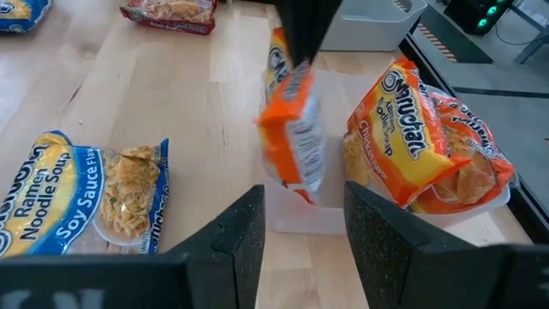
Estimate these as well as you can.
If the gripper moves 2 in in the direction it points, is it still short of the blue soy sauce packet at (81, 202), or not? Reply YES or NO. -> YES
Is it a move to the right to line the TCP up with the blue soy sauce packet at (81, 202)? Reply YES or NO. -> NO
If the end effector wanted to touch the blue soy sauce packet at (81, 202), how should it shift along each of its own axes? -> left: 5.9 in, down: 1.9 in, forward: 3.1 in
